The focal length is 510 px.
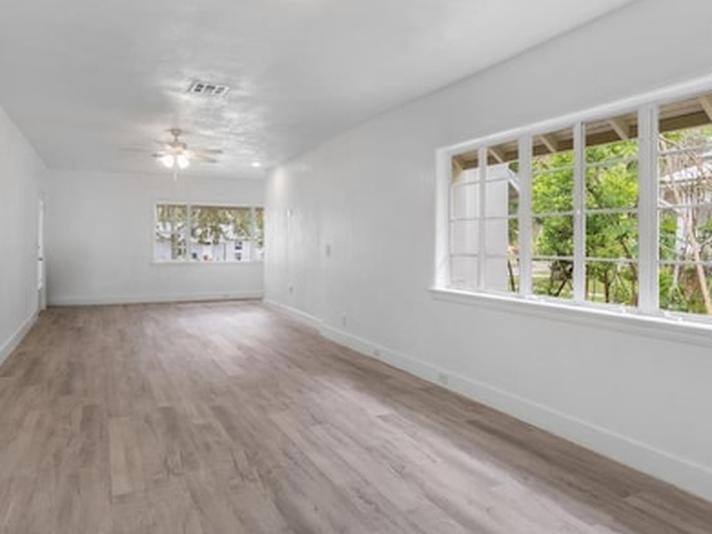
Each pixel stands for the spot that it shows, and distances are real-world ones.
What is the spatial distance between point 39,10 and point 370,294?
13.5ft

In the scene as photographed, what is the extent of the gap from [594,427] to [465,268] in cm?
179

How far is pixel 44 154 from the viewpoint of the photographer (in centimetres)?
771

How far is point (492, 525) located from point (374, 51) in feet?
10.0

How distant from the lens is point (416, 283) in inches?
198

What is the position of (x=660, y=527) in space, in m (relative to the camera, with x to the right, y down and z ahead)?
(1.37, 1.17, 2.49)

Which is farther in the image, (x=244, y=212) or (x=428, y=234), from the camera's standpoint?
(x=244, y=212)

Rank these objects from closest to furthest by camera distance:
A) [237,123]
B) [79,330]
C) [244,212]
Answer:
[237,123] → [79,330] → [244,212]

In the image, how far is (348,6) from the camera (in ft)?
9.60

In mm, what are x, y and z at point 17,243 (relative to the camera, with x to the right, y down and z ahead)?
(-4143, -301, 5988)

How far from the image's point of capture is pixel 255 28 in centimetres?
320

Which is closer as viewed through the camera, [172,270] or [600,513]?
[600,513]

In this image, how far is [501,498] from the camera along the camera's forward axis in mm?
2697

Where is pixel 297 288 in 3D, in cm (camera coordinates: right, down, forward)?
(-97, 32, 824)

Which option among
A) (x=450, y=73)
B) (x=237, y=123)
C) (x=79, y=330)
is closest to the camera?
(x=450, y=73)

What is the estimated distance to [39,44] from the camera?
3.37m

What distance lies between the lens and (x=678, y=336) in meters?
2.85

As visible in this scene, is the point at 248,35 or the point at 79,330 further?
the point at 79,330

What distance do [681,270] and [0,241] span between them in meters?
5.92

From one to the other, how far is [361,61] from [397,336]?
9.10ft

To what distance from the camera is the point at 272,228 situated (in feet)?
30.8

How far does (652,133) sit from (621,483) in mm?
1988

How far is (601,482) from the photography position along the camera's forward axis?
9.55 ft
